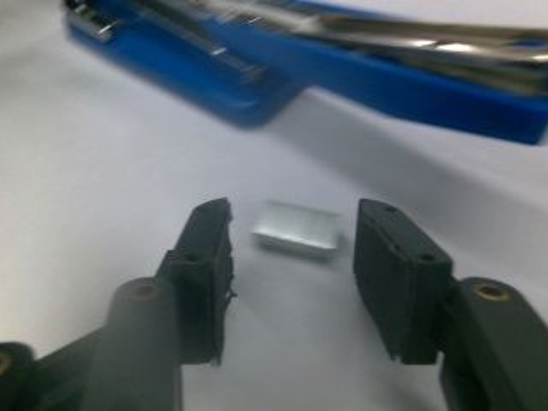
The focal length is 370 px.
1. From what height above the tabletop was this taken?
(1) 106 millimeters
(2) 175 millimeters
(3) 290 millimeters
(1)
